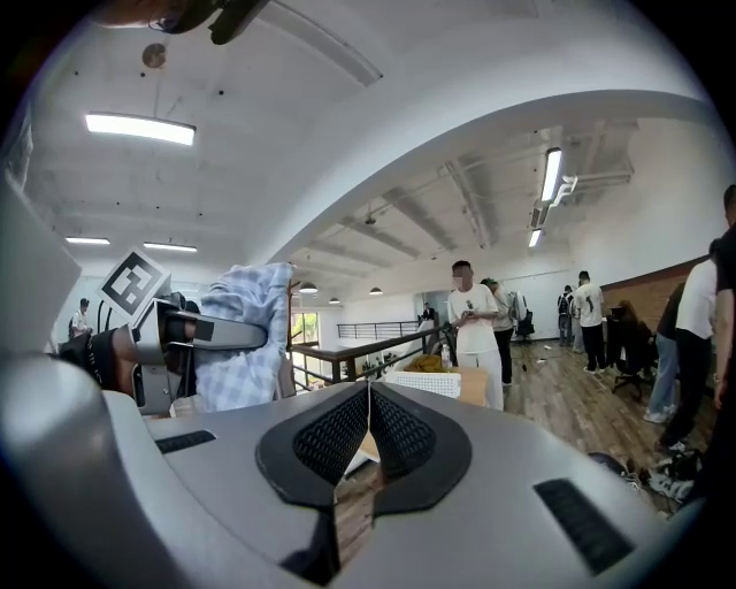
* **depth order the surface at (x=507, y=318) vs the surface at (x=377, y=228) - farther:** The surface at (x=377, y=228)
* **farther item, the surface at (x=474, y=327) vs the surface at (x=391, y=227):** The surface at (x=391, y=227)
* **depth reading for the surface at (x=299, y=275):** 6.85 meters
* **estimated 3D distance, the surface at (x=507, y=318) to the surface at (x=515, y=211):** 3.05 meters
* **closer to camera (the surface at (x=363, y=293) vs the surface at (x=515, y=211)):** The surface at (x=515, y=211)
* **Euclidean the surface at (x=377, y=228)–the surface at (x=474, y=327):** 3.91 meters
